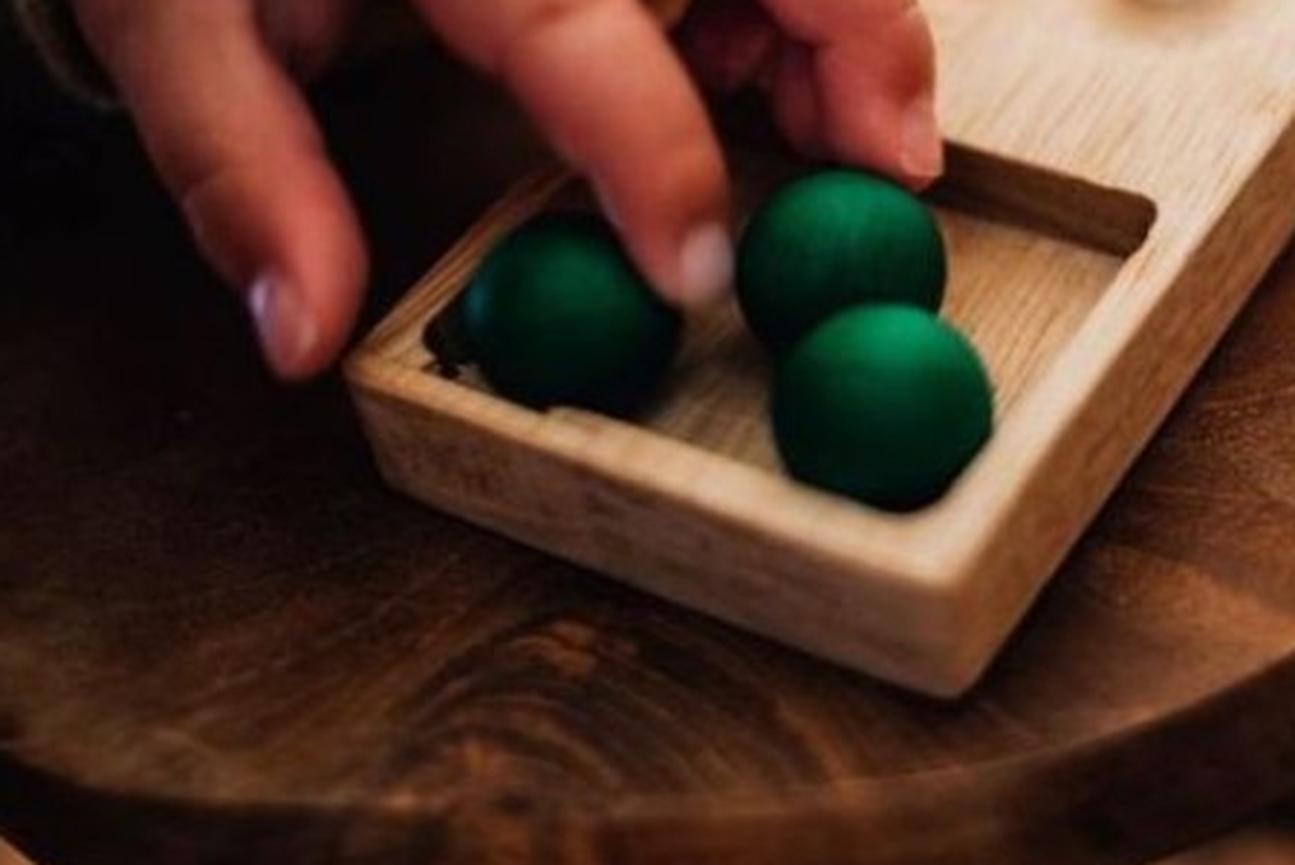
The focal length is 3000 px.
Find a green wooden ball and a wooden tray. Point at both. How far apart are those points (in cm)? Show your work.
Green wooden ball: at (565, 319), depth ≈ 29.7 cm
Wooden tray: at (1050, 206), depth ≈ 32.6 cm
Gap across the image ≈ 5.0 cm
Depth gap = 32.6 - 29.7 = 2.9 cm
Distance = √(gap across the image² + depth gap²) = √(5.0² + 2.9²) = 5.8 cm
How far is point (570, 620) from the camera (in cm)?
30.6
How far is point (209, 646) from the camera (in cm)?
30.9
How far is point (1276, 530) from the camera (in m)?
0.308
